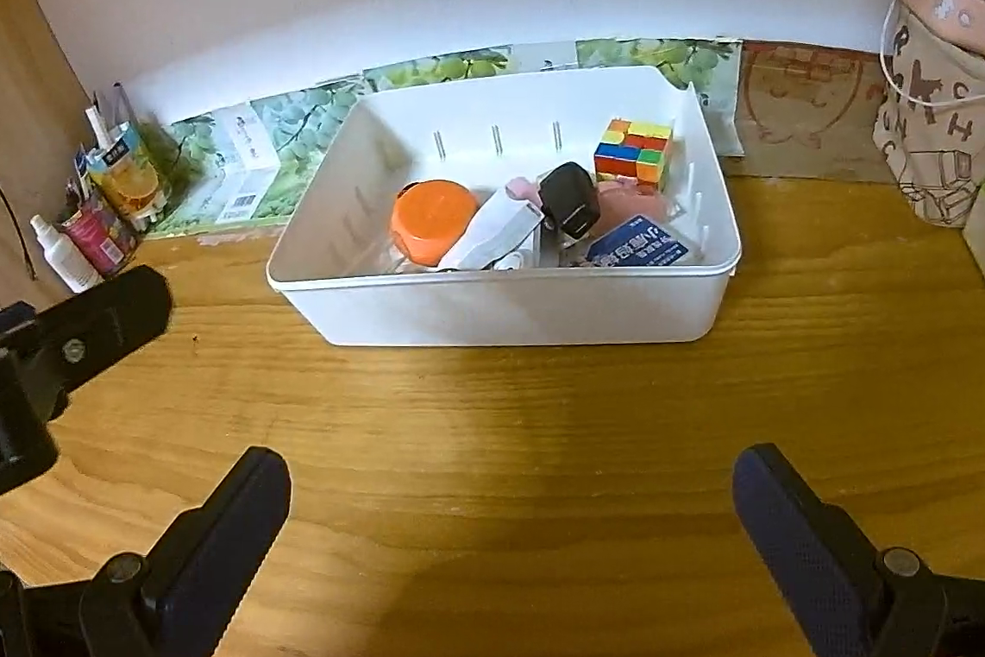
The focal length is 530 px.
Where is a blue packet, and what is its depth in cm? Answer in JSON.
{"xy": [636, 244], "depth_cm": 37.3}
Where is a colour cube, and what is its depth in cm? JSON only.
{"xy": [632, 151], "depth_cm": 40.9}
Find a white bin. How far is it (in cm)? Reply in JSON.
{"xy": [479, 135], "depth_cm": 50.9}
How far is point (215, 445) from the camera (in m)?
0.365
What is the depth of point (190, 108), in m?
0.537
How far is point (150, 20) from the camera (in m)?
0.438
